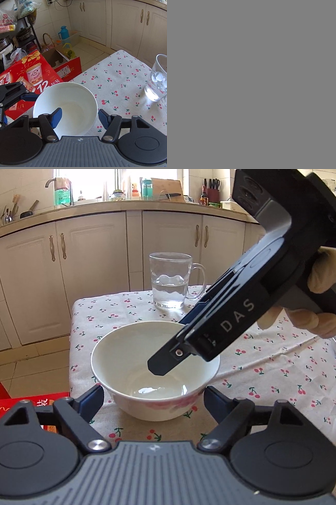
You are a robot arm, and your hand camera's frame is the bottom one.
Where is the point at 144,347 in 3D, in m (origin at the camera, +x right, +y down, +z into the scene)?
(-0.024, 0.011, 0.200)

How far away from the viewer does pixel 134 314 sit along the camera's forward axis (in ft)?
1.103

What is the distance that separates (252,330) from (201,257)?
99.4cm

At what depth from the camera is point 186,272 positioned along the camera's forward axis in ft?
1.077

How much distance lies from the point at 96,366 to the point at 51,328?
42.26 inches

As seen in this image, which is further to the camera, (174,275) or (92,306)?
(92,306)

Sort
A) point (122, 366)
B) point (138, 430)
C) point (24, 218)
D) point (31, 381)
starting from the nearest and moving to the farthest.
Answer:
point (138, 430) → point (122, 366) → point (24, 218) → point (31, 381)

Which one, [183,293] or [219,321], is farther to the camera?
[183,293]

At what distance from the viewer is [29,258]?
0.752 metres

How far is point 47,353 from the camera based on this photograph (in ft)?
3.506

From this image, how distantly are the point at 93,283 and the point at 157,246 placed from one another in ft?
1.382

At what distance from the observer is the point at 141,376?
0.194 m

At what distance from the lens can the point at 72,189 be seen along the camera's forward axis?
3.020ft

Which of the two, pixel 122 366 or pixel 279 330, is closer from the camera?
pixel 122 366

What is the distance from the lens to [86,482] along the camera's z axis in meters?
0.036

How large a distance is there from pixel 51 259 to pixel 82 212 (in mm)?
298

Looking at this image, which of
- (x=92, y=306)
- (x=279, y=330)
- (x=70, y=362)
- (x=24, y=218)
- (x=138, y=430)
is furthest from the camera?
(x=24, y=218)

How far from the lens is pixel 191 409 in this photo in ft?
0.575

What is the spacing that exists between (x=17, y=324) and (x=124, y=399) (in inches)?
45.66

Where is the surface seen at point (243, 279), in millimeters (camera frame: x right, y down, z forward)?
(40, -30, 93)

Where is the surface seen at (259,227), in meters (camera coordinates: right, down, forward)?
(0.626, -0.737, 1.040)

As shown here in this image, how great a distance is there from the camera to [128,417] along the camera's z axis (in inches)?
6.45

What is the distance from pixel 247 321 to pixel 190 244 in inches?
45.43
